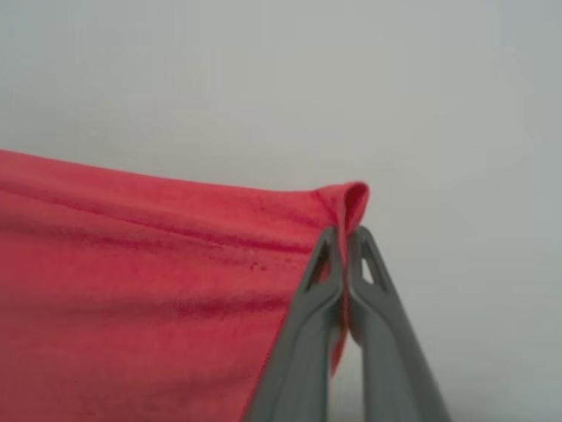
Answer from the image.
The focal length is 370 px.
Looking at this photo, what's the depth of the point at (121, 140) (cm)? about 40.3cm
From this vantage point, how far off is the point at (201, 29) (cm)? about 33.7cm
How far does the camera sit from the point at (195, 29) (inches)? about 13.3in
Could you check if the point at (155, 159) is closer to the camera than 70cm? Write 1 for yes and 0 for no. 1
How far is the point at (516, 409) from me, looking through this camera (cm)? about 42.2cm
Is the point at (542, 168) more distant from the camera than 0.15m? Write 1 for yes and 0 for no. 1
